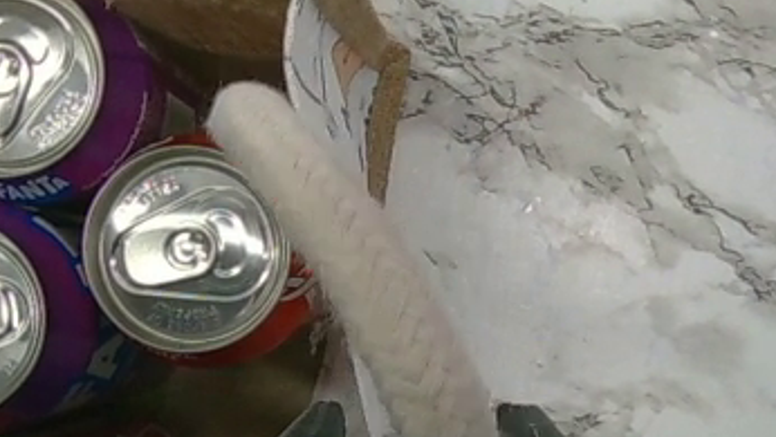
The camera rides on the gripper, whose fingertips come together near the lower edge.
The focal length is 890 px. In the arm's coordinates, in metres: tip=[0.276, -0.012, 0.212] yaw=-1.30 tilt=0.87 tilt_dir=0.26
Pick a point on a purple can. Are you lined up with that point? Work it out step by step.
Purple can: at (32, 90)
Spot straight below the gripper: (421, 417)
Offset right in the picture ≈ -0.102 m
Offset up in the picture ≈ 0.075 m
Picture right, in the arm's axes = (cos(yaw), sin(yaw)) = (cos(-1.30), sin(-1.30)) = (0.267, -0.964)
Picture up, in the arm's axes = (-sin(yaw), cos(yaw)) = (0.964, 0.267)
Move = offset right × picture right + offset up × picture up = -0.102 × (0.267, -0.964) + 0.075 × (0.964, 0.267) = (0.045, 0.118) m
New position = tip + move = (0.276, -0.012) + (0.045, 0.118) = (0.321, 0.106) m
Length of the move = √(0.045² + 0.118²) = 0.126 m
Lined up (within 0.02 m)? 0.126 ≥ 0.02, so no
